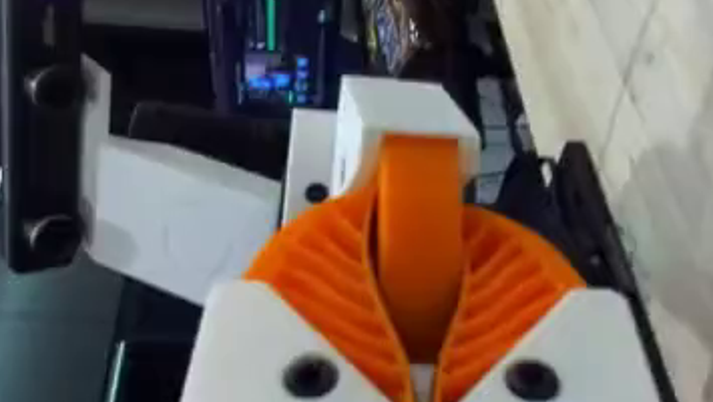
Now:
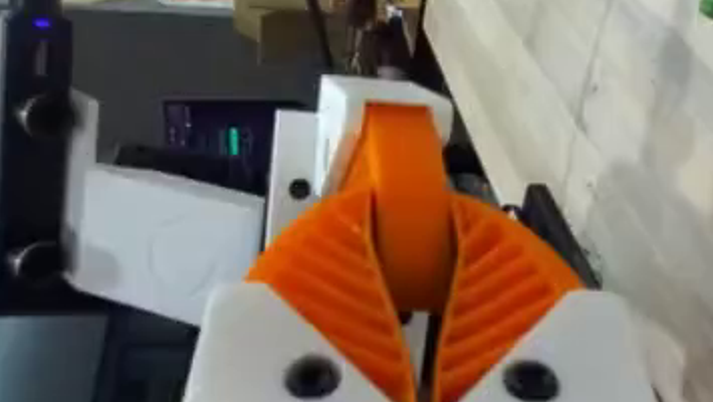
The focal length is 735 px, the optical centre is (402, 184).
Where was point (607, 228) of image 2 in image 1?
[644, 207]
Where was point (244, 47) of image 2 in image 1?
out of view
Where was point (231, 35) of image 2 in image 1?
out of view
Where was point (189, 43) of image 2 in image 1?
out of view
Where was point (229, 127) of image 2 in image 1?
out of view
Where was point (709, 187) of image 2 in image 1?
out of view
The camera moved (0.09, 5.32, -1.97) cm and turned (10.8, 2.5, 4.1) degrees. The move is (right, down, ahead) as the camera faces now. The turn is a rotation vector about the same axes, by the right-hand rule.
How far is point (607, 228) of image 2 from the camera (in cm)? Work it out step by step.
In image 1: (644, 207)
Lens distortion: small
Corrected for the turn = (644, 207) rotated by (-10.8, -2.5, -4.1) degrees = (620, 330)
Parallax in y = 330 − 228 = 102 px
Pixels from centre = 330 − 184 = 146 px
Depth = (focal length × move down − pixels from centre × move ahead) / parallax = (735 × 5.32 − 146 × (-1.97)) / 102 = (3910.2 − (-287.62)) / 102 = 4197.82 / 102 = 41.2 cm
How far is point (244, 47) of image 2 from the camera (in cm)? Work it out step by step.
In image 1: out of view, so can't triangulate
Depth ≈ 300.5 cm
